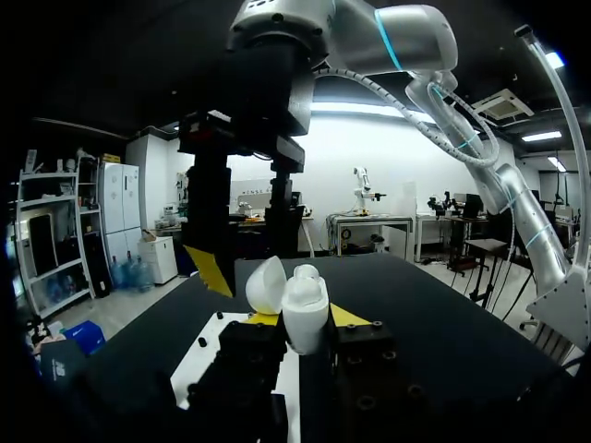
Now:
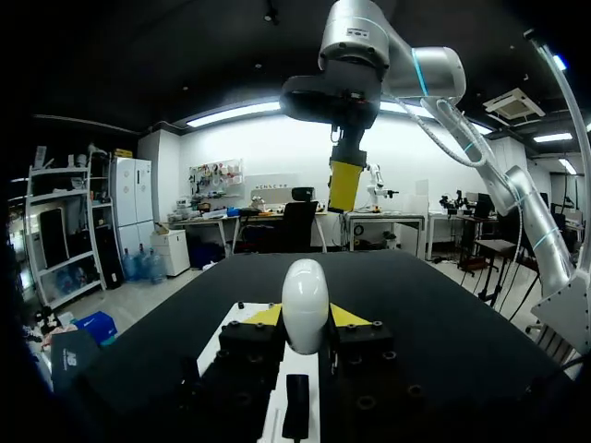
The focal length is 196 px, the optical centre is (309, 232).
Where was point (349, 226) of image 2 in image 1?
[336, 230]
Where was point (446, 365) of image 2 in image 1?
[440, 375]
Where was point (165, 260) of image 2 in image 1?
[153, 268]
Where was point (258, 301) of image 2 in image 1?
[237, 310]
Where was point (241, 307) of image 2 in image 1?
[220, 317]
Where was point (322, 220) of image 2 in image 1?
[309, 224]
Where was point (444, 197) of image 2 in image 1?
[432, 199]
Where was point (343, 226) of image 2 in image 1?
[330, 230]
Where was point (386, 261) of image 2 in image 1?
[377, 263]
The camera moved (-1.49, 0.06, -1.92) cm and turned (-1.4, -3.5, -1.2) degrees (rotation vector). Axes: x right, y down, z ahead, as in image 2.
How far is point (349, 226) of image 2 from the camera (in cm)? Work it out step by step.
In image 1: (336, 230)
Lens distortion: small
Corrected for the turn = (336, 230) rotated by (1.4, 3.5, 1.2) degrees = (348, 226)
Parallax in x = 348 − 349 = -1 px, too small to triangulate
Depth by eye ≈ 234.9 cm
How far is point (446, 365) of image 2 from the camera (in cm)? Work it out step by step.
In image 1: (440, 375)
Lens distortion: too large to triangulate
Depth by eye ≈ 16.1 cm
